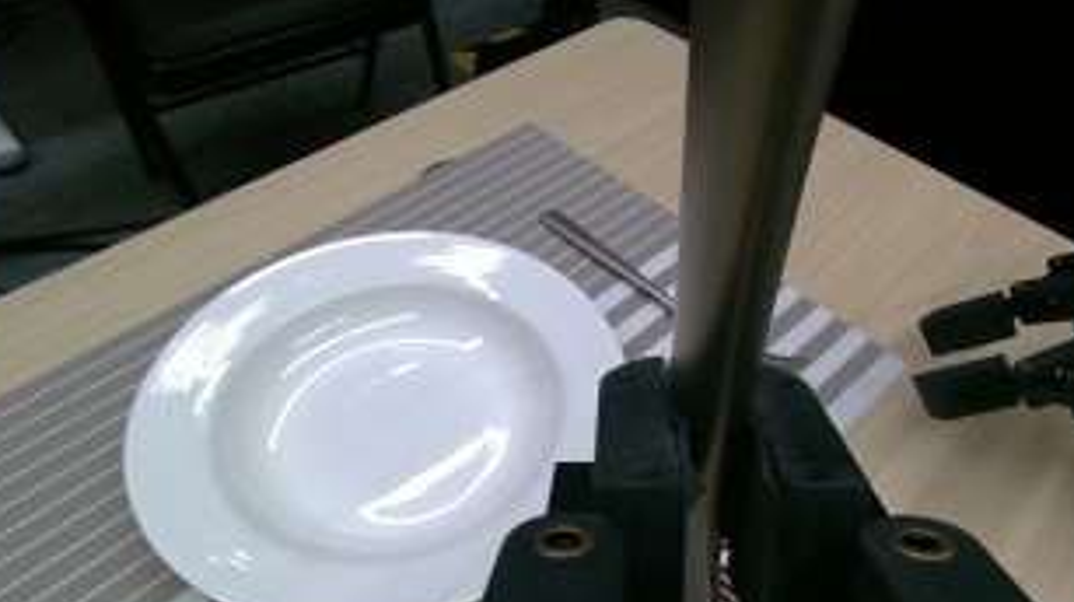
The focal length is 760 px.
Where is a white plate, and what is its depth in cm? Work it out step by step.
Pixel: (365, 400)
Edges: (223, 599), (499, 247)
Apparent size = sqrt((499 - 223)**2 + (599 - 247)**2) = 447 px
Physical size ~ 20.5 cm
Distance from the camera = focal length * physical size / apparent size = 760 * 20.5 / 447 = 34.9 cm
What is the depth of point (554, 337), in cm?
36.6
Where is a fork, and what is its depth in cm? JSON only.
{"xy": [568, 229], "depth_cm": 45.5}
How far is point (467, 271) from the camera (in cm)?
38.7
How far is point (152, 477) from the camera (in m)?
0.299
